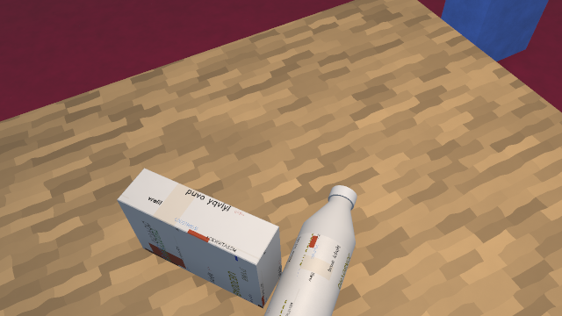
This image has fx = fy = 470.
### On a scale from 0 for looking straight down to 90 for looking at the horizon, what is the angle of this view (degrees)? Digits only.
39

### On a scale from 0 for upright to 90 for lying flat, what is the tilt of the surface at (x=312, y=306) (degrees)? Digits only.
65

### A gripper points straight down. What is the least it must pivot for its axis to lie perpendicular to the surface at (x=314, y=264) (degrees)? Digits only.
3

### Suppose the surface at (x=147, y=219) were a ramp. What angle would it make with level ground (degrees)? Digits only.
90

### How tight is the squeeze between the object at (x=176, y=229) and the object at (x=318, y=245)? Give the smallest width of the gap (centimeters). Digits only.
0.6

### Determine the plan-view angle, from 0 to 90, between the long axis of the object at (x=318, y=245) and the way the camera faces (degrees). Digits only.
24

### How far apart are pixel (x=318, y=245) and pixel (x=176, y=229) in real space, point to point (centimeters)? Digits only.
13.6

